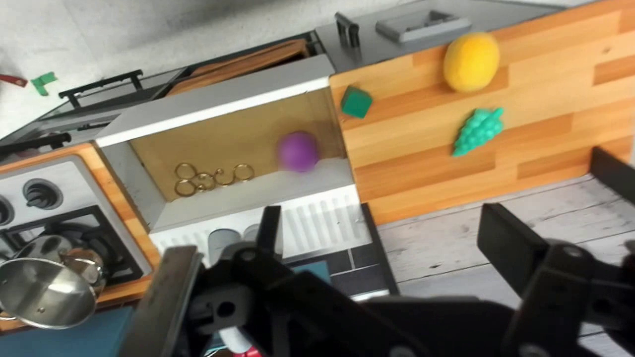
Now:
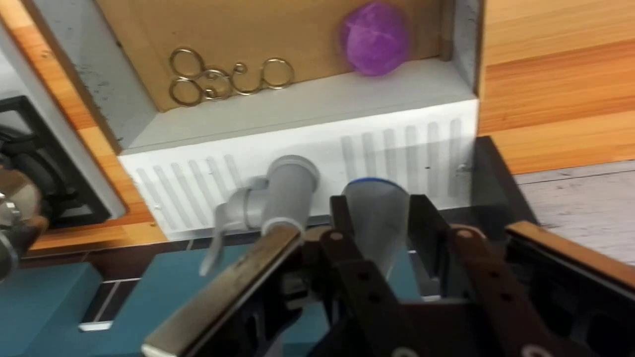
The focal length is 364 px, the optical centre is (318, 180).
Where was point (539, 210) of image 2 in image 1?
[399, 241]
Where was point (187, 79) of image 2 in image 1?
[186, 180]
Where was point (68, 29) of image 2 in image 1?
[120, 164]
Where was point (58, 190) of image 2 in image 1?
[112, 259]
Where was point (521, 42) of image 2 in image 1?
[369, 156]
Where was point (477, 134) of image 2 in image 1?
[360, 202]
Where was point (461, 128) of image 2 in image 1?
[350, 200]
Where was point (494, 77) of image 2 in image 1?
[360, 173]
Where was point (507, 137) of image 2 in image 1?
[377, 202]
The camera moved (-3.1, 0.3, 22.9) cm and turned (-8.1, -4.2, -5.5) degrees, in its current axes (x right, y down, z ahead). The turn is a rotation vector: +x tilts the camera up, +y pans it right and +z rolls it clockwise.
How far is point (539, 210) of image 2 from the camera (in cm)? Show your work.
Match in image 1: (399, 241)
Lens distortion: small
Without the rotation = (399, 241) rotated by (8.1, 4.2, 5.5) degrees = (422, 198)
Parallax in x = 422 - 539 = -117 px
Pixels from centre = 422 - 318 = 104 px
Depth = (focal length * move right - pixels from centre * move ahead) / parallax = (364 * (-3.1) - 104 * 22.9) / (-117) = (-1128.4 - 2381.6) / (-117) = -3510 / (-117) = 30.0 cm
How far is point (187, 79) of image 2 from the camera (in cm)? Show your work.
Match in image 1: (186, 180)
Lens distortion: small
Without the rotation = (186, 180) rotated by (8.1, 4.2, 5.5) degrees = (217, 118)
Parallax in y = 118 - 79 = 39 px
Pixels from centre = 118 - 180 = -62 px
Depth = (focal length * move down - pixels from centre * move ahead) / parallax = (364 * 0.3 - (-62) * 22.9) / 39 = (109.2 - (-1419.8)) / 39 = 1529 / 39 = 39.2 cm
